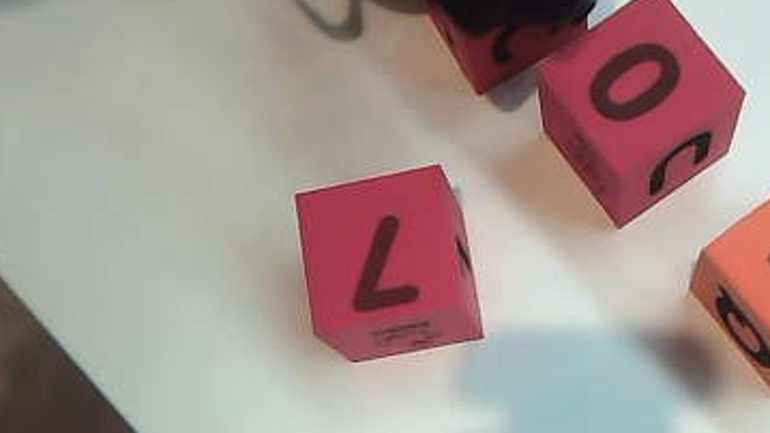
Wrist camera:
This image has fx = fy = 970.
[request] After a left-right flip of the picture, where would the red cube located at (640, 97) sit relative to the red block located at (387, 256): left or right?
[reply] left
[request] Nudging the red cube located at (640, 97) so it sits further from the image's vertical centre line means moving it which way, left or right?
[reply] right
